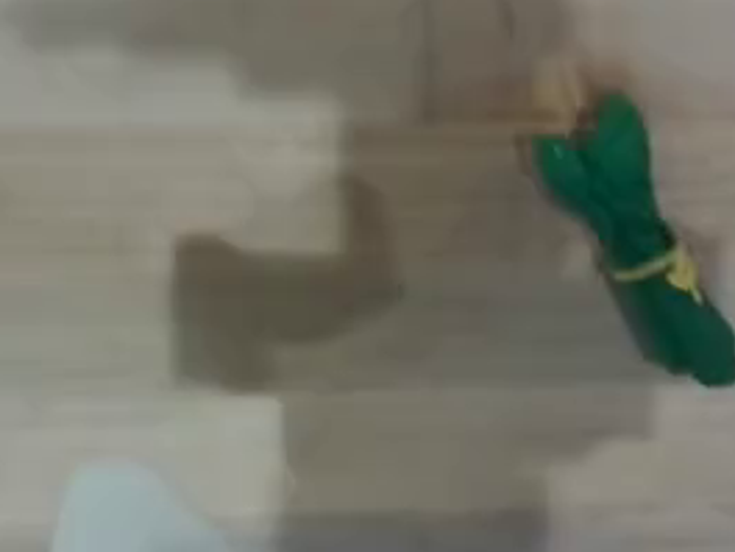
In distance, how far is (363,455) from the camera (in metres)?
0.35

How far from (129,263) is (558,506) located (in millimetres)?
173

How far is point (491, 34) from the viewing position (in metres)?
0.35

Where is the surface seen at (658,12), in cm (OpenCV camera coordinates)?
(9.9, -8.8, 35.6)

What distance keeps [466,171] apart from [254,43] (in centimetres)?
8.3

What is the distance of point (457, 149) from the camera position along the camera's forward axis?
1.152 ft

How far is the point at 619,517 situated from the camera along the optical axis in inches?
14.26

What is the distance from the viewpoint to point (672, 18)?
0.36m

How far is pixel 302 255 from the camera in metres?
0.35

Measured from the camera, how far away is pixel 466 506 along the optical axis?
1.171 ft

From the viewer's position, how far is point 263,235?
34.5 cm

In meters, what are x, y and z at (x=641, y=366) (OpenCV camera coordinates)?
(0.097, 0.032, 0.360)

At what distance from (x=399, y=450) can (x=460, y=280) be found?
0.207 ft

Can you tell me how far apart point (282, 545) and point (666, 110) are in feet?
0.66

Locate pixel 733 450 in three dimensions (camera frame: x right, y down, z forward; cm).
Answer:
(13.2, 6.3, 36.5)

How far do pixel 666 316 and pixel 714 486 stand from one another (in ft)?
0.22

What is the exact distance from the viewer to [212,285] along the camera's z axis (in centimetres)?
34.5

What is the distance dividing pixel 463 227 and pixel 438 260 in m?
0.01
